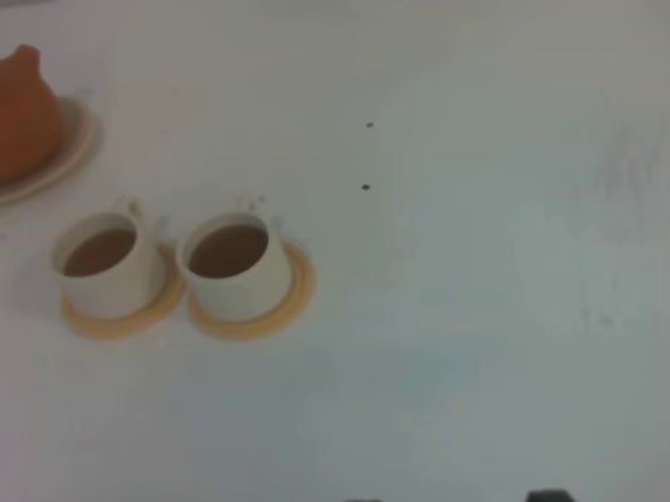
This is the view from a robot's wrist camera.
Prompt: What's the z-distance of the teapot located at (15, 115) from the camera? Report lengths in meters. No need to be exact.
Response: 0.53 m, roughly.

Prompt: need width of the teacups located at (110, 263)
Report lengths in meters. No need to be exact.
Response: My estimate is 0.05 m.

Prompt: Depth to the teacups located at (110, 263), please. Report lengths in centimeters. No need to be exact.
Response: 46 cm, roughly.

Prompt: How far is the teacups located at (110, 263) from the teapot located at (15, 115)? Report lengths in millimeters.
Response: It comes to 149 mm.

